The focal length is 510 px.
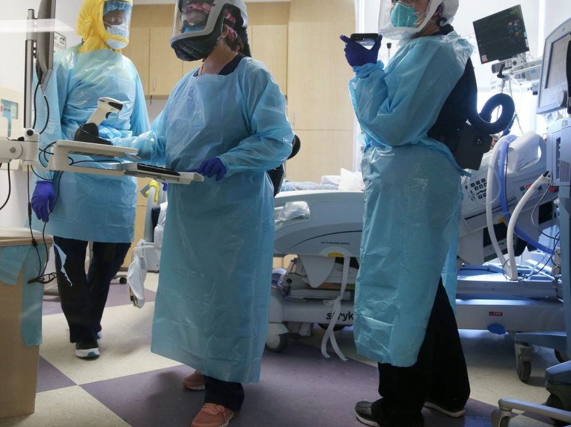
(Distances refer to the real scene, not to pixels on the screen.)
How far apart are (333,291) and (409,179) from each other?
3.62ft

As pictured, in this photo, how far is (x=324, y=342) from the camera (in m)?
2.38

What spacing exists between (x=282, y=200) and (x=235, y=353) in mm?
909

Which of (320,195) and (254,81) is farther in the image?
(320,195)

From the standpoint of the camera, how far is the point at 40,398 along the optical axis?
179 cm

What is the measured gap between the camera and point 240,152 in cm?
158

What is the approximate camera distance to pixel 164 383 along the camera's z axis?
1.97m

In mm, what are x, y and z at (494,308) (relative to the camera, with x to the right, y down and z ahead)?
(967, 441, 2419)

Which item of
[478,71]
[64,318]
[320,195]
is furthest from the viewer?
[478,71]

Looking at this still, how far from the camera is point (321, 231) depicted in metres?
2.39

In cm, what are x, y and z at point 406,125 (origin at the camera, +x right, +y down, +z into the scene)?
(36, -26, 152)

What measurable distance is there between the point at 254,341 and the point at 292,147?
0.67m

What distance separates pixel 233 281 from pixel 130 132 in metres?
1.01

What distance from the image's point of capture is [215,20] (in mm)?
1640

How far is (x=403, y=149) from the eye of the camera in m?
1.57

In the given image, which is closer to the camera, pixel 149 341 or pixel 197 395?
pixel 197 395

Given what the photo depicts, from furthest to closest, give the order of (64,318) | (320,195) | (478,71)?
(478,71)
(64,318)
(320,195)

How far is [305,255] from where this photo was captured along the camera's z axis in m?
2.45

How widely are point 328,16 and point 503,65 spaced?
2.13 m

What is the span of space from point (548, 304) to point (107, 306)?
2.48 m

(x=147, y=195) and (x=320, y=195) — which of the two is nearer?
(x=320, y=195)

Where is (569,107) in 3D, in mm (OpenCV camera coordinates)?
(993, -372, 1823)

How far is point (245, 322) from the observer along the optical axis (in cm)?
167
